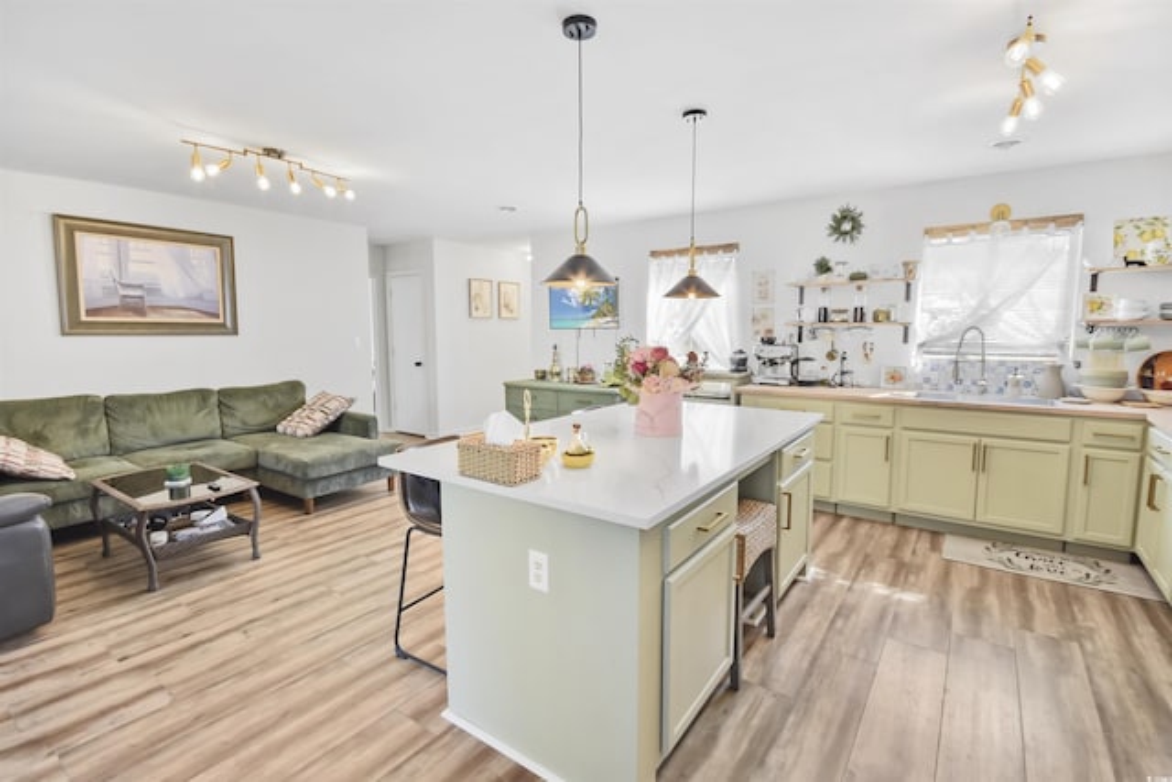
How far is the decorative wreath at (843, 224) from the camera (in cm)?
444.9
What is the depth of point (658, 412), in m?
2.469
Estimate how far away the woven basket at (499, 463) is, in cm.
170.5
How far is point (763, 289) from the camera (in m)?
4.895
